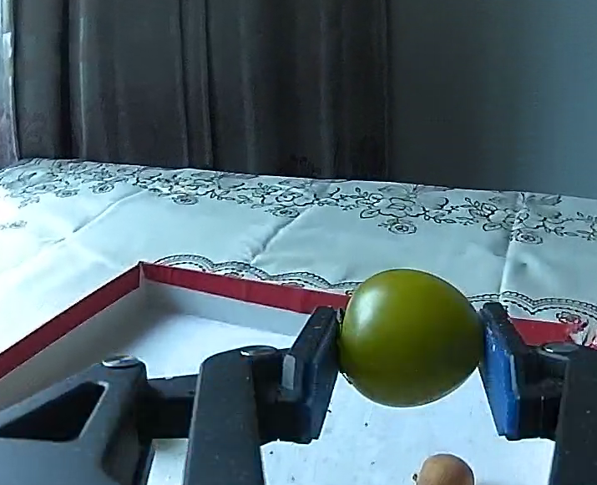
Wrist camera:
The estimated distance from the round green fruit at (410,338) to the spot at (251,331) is 0.305 metres.
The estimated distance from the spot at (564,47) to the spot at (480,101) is 0.222 metres.
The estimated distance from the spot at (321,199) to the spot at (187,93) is 0.491 metres.
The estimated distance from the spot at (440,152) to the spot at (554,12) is 0.411 metres.
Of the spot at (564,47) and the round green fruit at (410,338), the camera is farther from the spot at (564,47).
